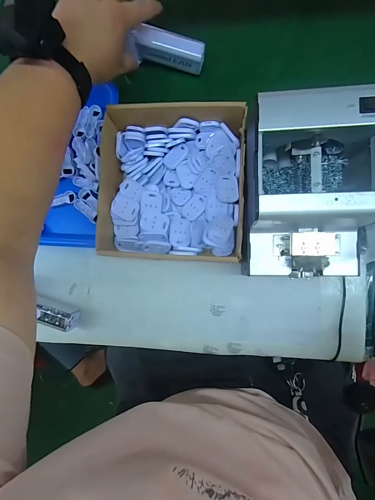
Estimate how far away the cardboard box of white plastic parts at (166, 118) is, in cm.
34.9
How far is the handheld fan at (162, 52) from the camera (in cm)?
37.6
